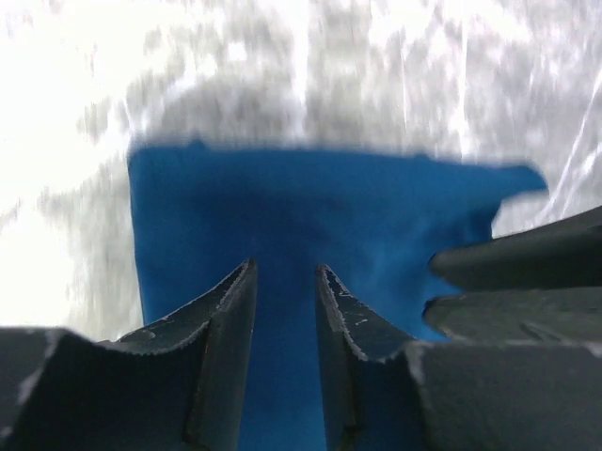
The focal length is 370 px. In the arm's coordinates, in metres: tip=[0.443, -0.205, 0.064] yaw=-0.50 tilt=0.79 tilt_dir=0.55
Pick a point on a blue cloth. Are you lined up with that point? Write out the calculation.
Blue cloth: pixel (367, 215)
Where the gripper would land if lowered straight down: (252, 247)
Gap right in the image: about 0.059 m
Gap up in the image: about 0.014 m
Image right, in the arm's axes = (cos(yaw), sin(yaw)) = (cos(-0.50), sin(-0.50)) = (0.878, -0.479)
Image up, in the arm's axes = (-sin(yaw), cos(yaw)) = (0.479, 0.878)
Move = gap right * image right + gap up * image up = 0.059 * (0.878, -0.479) + 0.014 * (0.479, 0.878) = (0.059, -0.016) m
New position = tip + move = (0.443, -0.205) + (0.059, -0.016) = (0.502, -0.221) m
Distance to move = sqrt(0.059^2 + (-0.016)^2) = 0.061 m
Lined up (within 0.02 m)? 0.061 >= 0.02, so no
